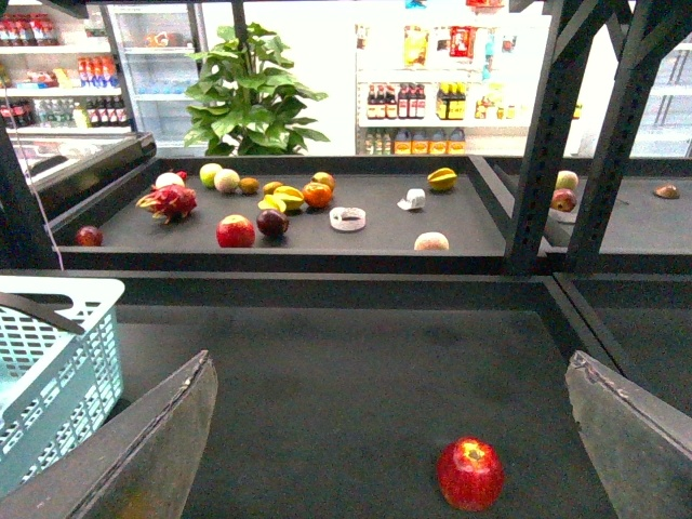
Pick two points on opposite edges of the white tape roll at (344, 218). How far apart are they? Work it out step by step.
Actual size ≈ 9.6 cm
Opposite edges: (330, 220), (364, 220)
Apparent size = 364 - 330 = 34 px
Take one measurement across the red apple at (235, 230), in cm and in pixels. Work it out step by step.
Actual size ≈ 8.9 cm
Opposite edges: (216, 230), (254, 230)
Apparent size = 254 - 216 = 38 px
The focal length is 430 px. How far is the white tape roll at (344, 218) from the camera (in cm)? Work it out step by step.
Distance from the camera = focal length · actual size / apparent size = 430 · 9.6 / 34 = 121.4 cm
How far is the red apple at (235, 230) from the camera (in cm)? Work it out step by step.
Distance from the camera = focal length · actual size / apparent size = 430 · 8.9 / 38 = 100.7 cm
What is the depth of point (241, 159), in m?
1.572
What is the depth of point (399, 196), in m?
1.375
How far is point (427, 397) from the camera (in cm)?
66.4
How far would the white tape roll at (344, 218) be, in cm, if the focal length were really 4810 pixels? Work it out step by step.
Distance from the camera = focal length · actual size / apparent size = 4810 · 9.6 / 34 = 1358.1 cm
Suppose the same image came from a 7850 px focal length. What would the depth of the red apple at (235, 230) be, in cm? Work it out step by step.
Distance from the camera = focal length · actual size / apparent size = 7850 · 8.9 / 38 = 1838.6 cm
